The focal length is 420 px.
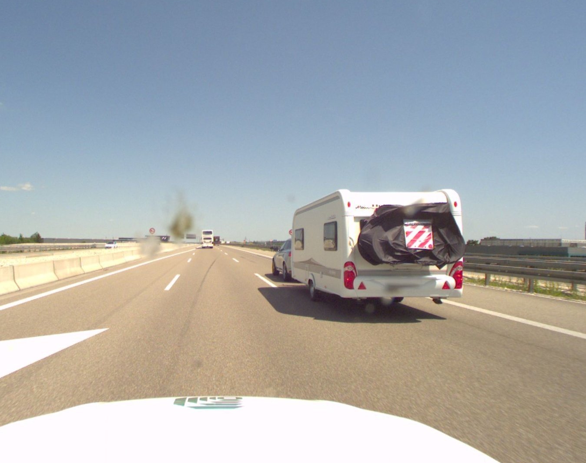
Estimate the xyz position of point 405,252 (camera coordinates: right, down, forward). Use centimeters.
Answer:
(162, 32, 698)

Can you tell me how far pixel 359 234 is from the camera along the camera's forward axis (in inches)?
301

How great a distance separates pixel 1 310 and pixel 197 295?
501 centimetres

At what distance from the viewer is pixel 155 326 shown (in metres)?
7.13

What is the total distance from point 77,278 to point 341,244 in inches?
485

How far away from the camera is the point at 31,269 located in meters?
13.0

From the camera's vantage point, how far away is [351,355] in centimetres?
583

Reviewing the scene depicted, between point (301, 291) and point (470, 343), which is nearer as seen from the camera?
point (470, 343)

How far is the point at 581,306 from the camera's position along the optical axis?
11.2 meters

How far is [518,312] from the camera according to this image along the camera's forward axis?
9955 mm

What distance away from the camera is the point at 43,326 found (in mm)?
6743

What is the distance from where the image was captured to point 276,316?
8.53 meters

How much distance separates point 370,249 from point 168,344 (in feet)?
11.9

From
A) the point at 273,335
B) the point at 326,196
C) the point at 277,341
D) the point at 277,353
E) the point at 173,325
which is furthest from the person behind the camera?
the point at 326,196

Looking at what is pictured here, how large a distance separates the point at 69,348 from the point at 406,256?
5.18m

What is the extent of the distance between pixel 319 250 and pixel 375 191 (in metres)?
2.97

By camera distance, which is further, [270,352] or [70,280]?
[70,280]

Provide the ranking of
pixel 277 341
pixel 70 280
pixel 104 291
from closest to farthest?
pixel 277 341, pixel 104 291, pixel 70 280

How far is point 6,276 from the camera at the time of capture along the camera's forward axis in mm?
11300

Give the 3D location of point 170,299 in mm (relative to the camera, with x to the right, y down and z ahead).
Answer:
(-3232, 1749, 10613)

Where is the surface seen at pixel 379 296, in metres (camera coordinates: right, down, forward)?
(1.33, 1.06, 7.41)

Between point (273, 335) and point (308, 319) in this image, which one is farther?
point (308, 319)

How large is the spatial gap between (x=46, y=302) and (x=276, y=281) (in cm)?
824
